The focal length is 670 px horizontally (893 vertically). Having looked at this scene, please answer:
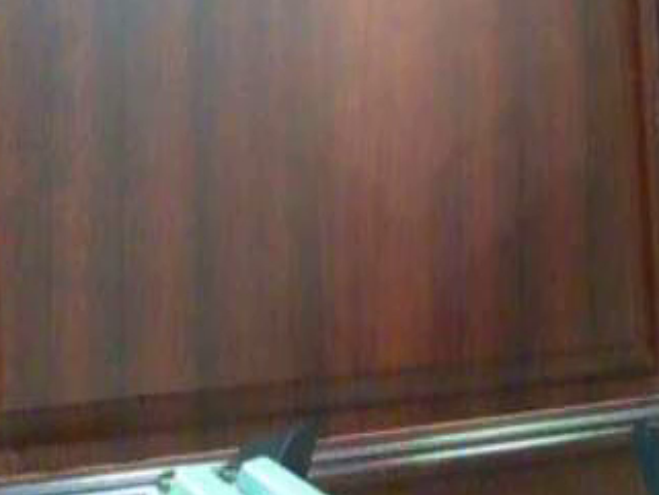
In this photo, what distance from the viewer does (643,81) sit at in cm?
37.1

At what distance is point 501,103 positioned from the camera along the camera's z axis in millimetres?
375

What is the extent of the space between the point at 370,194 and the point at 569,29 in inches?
5.45

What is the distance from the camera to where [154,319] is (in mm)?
380

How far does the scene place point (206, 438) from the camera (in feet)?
1.24

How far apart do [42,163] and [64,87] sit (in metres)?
0.03

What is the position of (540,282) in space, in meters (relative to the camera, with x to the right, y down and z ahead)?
(0.123, 0.015, 0.372)

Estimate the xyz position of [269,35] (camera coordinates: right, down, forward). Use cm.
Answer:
(-3.1, -8.9, 38.1)

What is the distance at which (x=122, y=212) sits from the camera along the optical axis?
382 millimetres

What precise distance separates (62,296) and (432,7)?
23.3cm

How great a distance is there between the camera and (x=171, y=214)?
38.1 cm

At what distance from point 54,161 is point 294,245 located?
13.0cm

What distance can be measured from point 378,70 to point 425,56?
0.03 metres

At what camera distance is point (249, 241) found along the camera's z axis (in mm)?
379

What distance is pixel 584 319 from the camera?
1.217 ft

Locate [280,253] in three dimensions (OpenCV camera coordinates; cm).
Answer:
(-2.5, 0.2, 37.8)

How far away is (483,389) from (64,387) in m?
0.22

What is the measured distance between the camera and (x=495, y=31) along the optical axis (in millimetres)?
376
